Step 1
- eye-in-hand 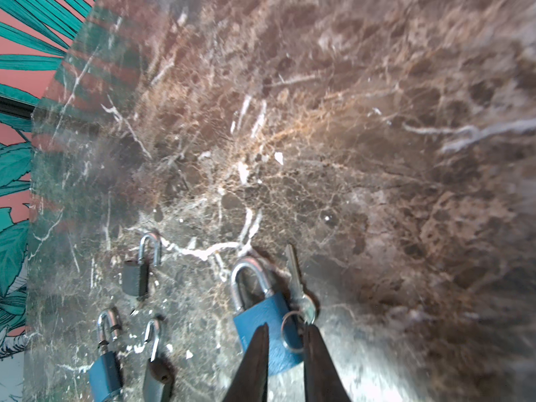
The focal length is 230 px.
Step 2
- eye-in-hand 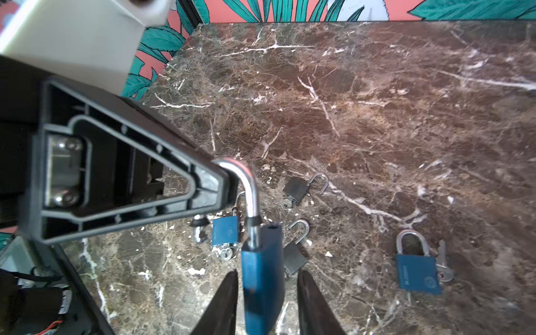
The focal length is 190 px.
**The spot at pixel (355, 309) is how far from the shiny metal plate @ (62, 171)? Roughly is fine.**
around 0.28 m

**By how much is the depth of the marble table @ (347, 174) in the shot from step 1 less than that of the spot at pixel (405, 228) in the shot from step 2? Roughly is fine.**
0.12 m

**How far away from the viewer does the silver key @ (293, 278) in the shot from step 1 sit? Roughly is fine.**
around 0.13 m

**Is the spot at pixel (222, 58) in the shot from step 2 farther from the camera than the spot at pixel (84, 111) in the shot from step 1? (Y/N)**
Y

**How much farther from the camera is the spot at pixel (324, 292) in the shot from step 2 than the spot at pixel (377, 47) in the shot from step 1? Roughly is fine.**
0.12 m

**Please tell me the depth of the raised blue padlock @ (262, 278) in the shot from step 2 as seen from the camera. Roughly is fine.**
around 0.07 m

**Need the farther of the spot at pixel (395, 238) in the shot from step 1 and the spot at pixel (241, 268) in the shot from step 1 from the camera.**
the spot at pixel (241, 268) in the shot from step 1

